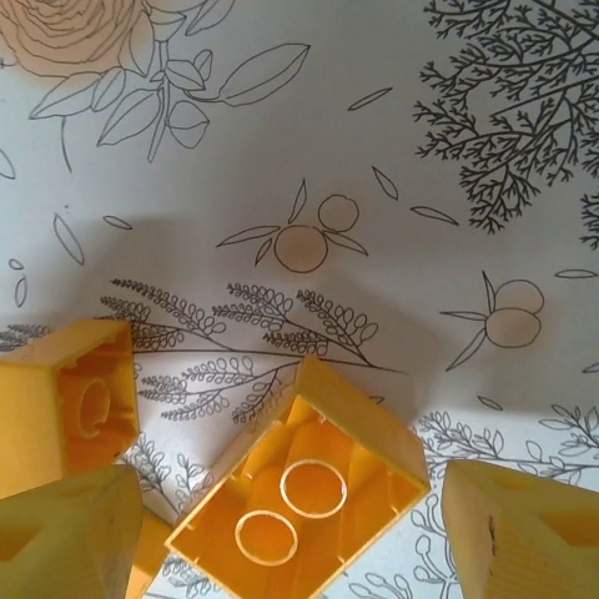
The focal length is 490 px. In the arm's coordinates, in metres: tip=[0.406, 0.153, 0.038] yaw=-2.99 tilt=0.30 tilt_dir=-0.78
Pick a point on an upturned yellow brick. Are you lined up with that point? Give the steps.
Upturned yellow brick: at (301, 493)
Going straight down, the gripper lands at: (295, 472)
Gap right in the picture ~ 0.000 m
Gap up in the picture ~ -0.004 m
Picture right, in the arm's axes = (cos(yaw), sin(yaw)) = (cos(-2.99), sin(-2.99)) = (-0.989, -0.151)
Picture up, in the arm's axes = (-sin(yaw), cos(yaw)) = (0.151, -0.989)
Move = gap right * picture right + gap up * picture up = 0.000 * (-0.989, -0.151) + (-0.004) * (0.151, -0.989) = (-0.001, 0.004) m
New position = tip + move = (0.406, 0.153) + (-0.001, 0.004) = (0.405, 0.157) m
Length of the move = sqrt((-0.001)**2 + 0.004**2) = 0.004 m
Lined up (within 0.02 m)? 0.004 < 0.02, so yes
